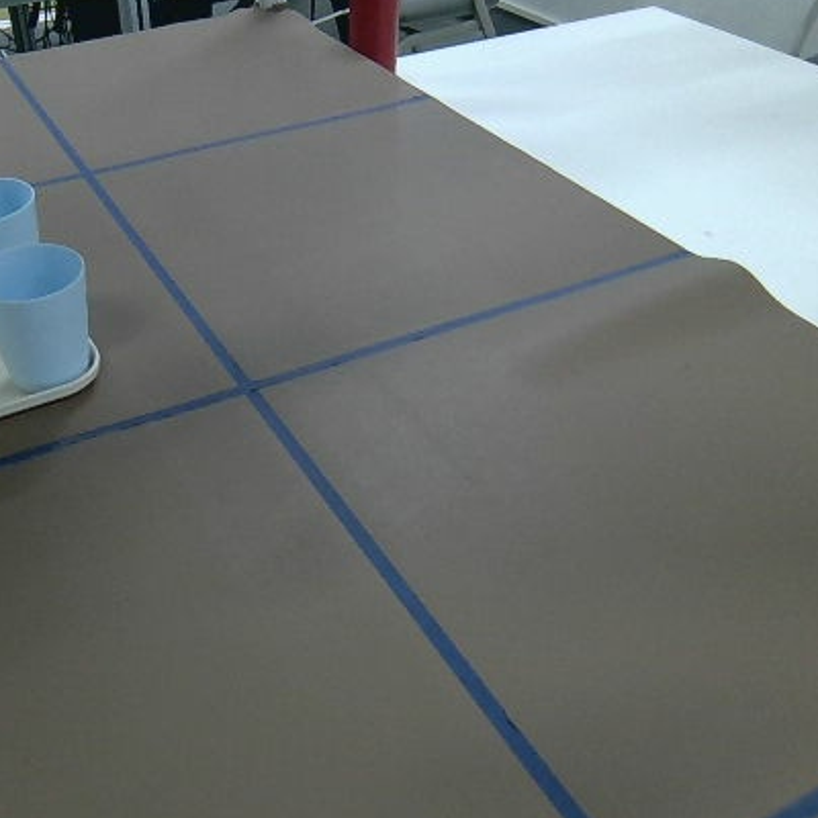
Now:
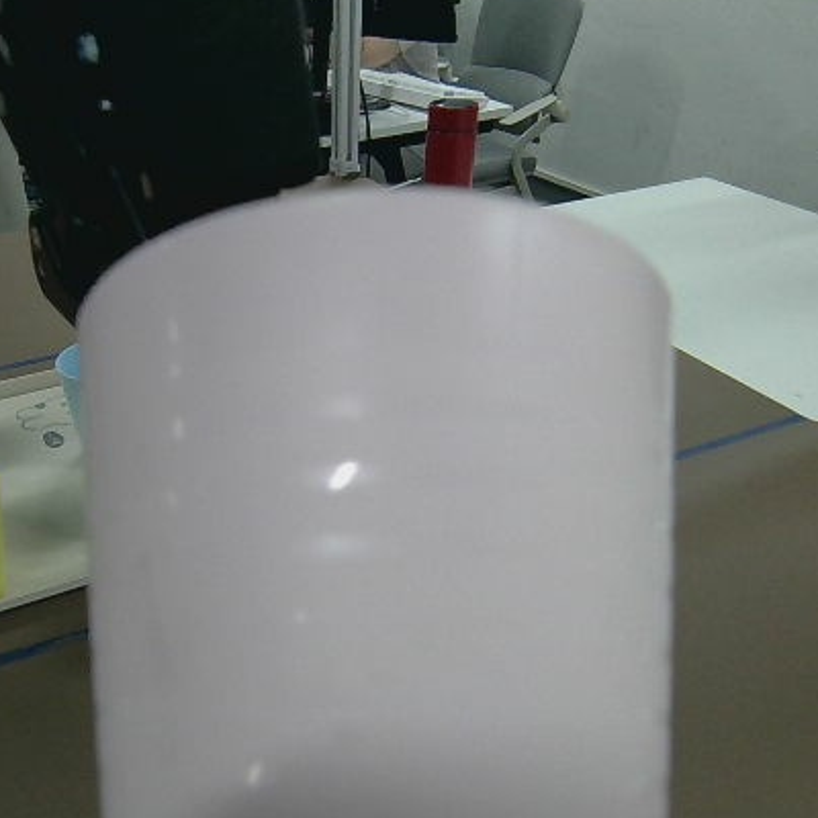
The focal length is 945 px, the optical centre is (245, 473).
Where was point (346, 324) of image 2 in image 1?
moved
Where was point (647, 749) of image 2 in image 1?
moved
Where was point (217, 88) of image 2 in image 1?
out of view
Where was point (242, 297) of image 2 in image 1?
moved
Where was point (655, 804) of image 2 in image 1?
moved
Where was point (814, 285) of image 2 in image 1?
[744, 120]
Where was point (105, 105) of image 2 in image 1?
out of view
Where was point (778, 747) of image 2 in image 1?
[601, 562]
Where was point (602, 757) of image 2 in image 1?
moved
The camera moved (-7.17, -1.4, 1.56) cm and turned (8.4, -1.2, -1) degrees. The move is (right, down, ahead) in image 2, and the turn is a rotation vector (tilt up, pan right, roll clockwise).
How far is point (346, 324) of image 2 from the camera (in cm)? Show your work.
Same point in image 1: it moved, so can't triangulate
Depth ≈ 12.3 cm
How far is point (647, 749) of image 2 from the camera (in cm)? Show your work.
Same point in image 1: it moved, so can't triangulate
Depth ≈ 13.2 cm
